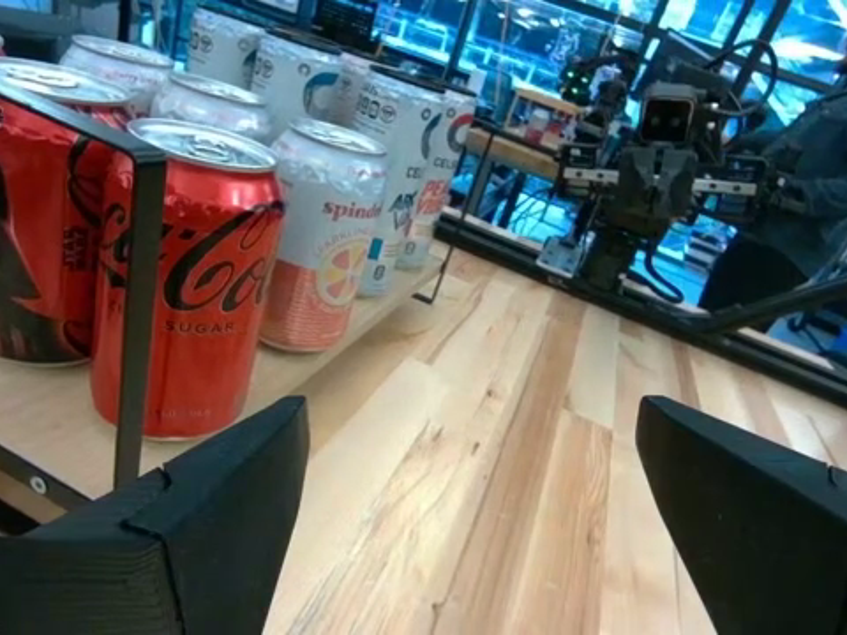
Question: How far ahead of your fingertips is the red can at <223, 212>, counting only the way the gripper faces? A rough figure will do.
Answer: About 104 mm, forward only.

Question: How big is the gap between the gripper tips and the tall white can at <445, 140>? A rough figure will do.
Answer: The gap is 330 mm.

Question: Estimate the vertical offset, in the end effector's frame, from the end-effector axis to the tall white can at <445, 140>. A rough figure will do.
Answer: It's 39 mm up.

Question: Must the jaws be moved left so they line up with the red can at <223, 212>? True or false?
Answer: True

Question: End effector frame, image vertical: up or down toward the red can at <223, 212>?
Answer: It's up.

